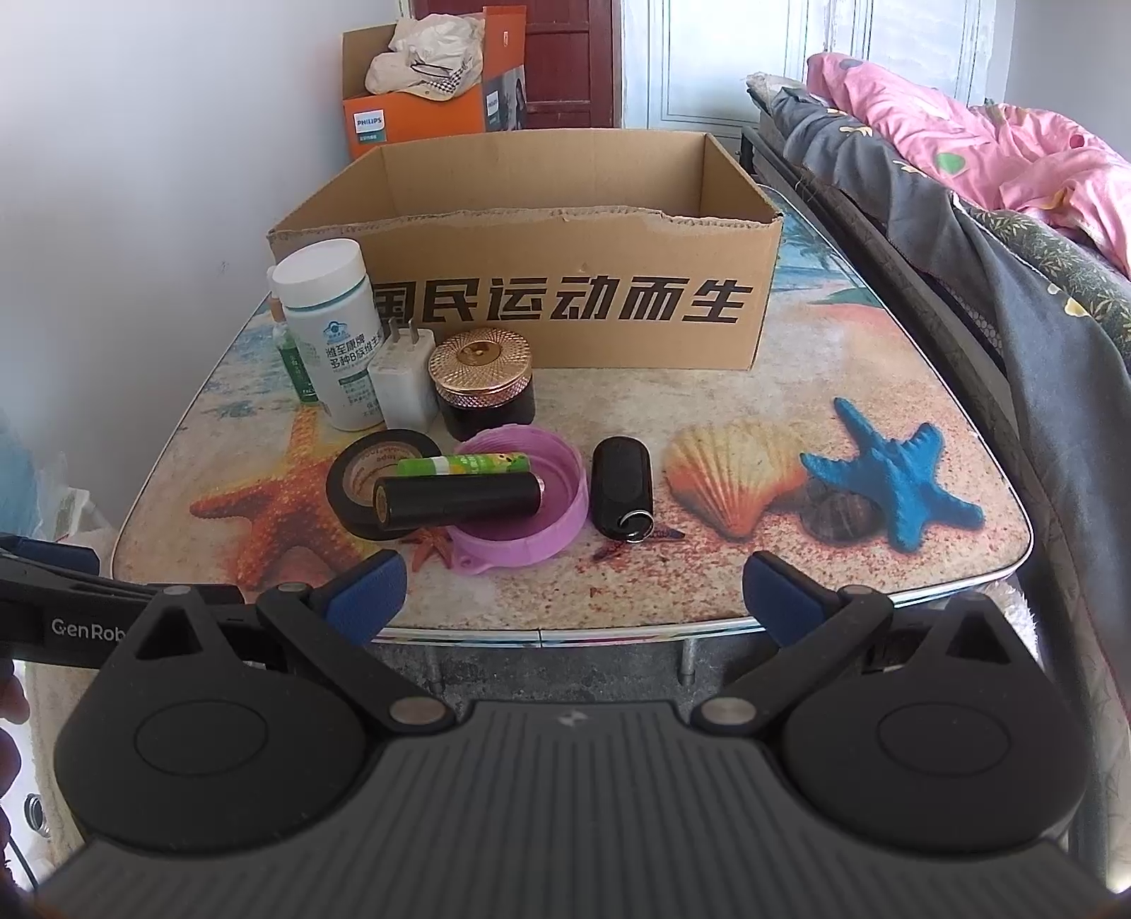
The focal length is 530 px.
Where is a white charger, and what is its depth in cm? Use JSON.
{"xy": [401, 379], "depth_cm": 28.1}
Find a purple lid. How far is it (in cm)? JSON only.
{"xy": [524, 517], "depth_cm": 24.9}
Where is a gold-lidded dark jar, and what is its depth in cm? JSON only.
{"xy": [485, 386], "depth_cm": 27.2}
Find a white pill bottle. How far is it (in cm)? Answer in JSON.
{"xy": [333, 333], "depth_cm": 26.3}
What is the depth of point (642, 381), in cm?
34.1
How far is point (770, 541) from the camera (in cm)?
25.0
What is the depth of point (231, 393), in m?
0.350
